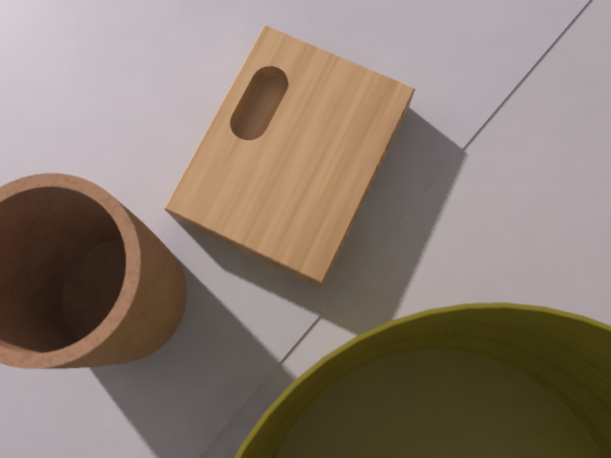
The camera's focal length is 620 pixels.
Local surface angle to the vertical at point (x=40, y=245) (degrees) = 1
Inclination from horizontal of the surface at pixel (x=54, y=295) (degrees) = 87
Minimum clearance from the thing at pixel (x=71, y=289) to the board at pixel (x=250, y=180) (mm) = 10
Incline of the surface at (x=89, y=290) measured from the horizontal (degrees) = 0
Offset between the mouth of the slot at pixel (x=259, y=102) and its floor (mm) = 9
